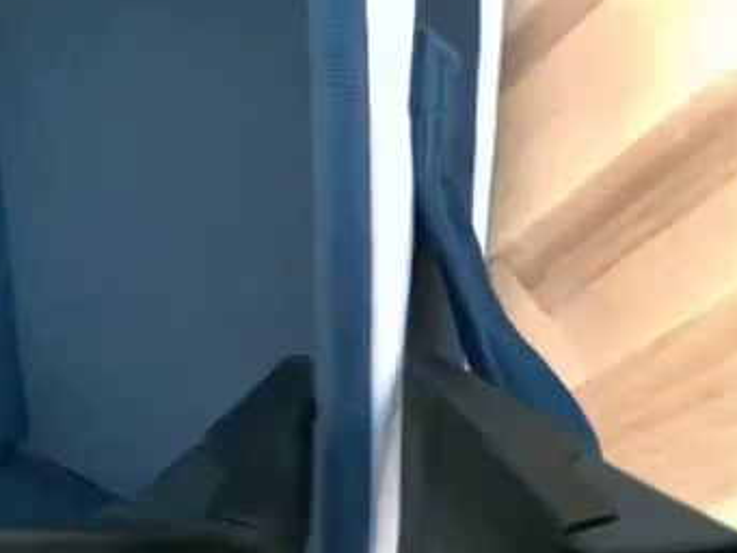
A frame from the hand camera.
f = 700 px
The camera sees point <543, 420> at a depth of 8.5 cm.
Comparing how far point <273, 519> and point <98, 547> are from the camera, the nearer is point <98, 547>.
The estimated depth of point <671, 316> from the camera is 18.8 cm.
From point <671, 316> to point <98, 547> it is 17.9 cm.
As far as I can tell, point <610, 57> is 18.1 cm from the camera.
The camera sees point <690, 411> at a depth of 19.1 cm.
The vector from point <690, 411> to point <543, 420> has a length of 12.4 cm.
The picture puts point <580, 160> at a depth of 19.2 cm.
